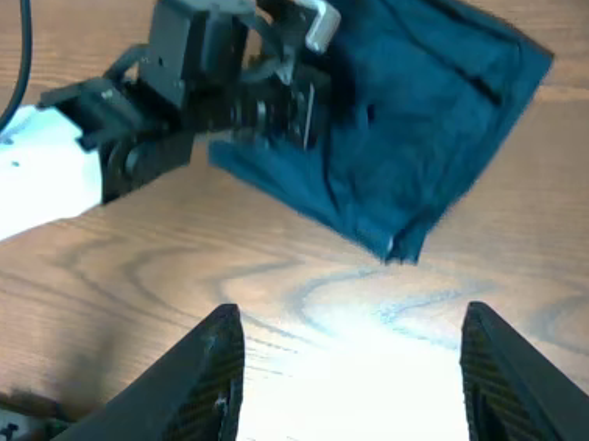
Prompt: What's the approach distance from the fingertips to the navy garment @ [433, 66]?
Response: 0.434 meters

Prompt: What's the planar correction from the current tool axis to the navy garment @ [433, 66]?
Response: 0.081 meters right / 0.057 meters down

